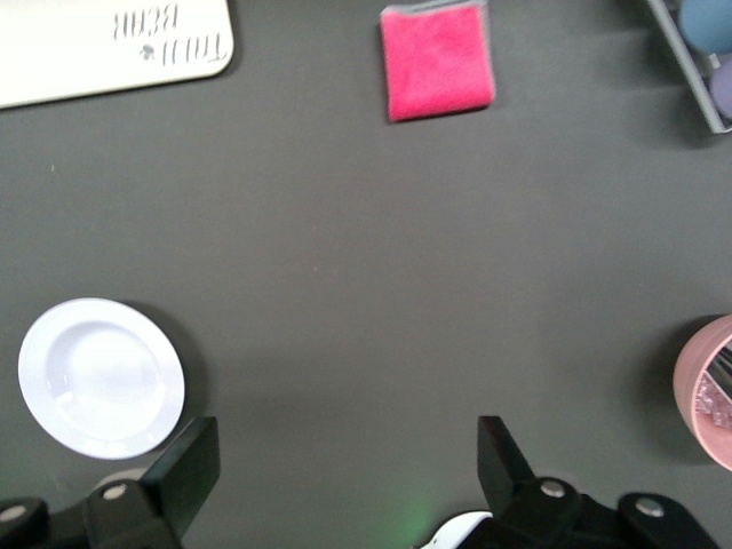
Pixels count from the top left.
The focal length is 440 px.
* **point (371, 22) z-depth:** 507 millimeters
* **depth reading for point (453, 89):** 498 millimeters
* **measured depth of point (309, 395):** 595 millimeters
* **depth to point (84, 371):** 598 millimeters
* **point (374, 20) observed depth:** 506 millimeters
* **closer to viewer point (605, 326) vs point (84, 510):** point (84, 510)
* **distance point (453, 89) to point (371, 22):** 124 millimeters
